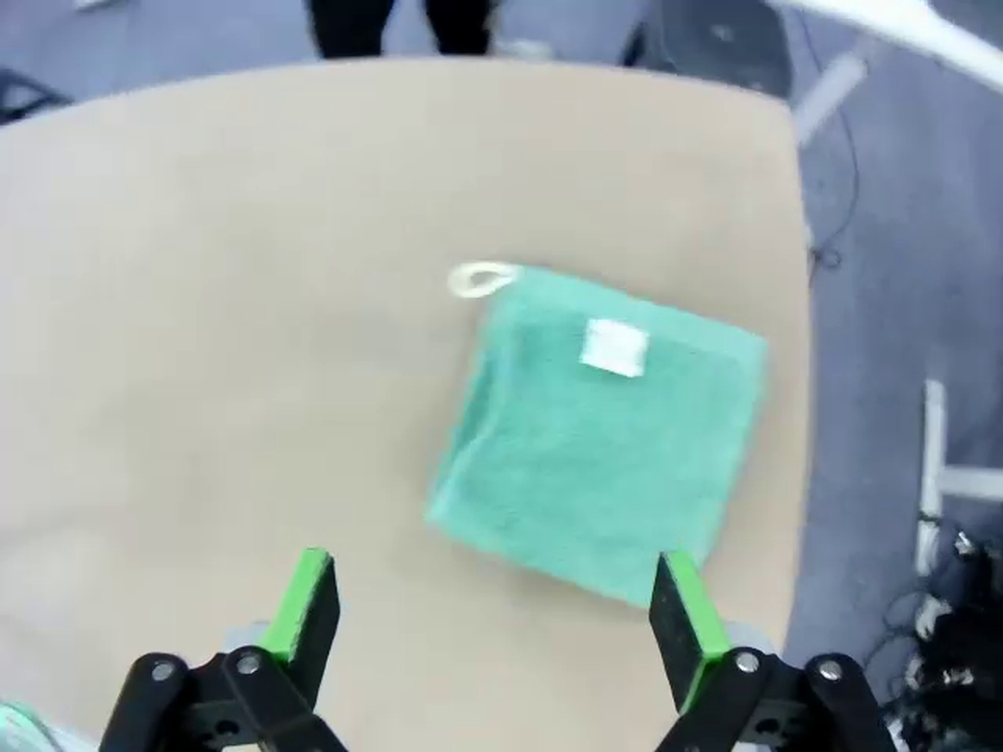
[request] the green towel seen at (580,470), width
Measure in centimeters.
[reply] Close to 16.7 centimeters.
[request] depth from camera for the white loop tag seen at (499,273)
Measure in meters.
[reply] It's about 0.357 meters away.
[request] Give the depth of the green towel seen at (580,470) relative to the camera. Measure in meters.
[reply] 0.317 meters, roughly.
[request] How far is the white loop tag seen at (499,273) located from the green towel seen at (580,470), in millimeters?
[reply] About 135 millimeters.
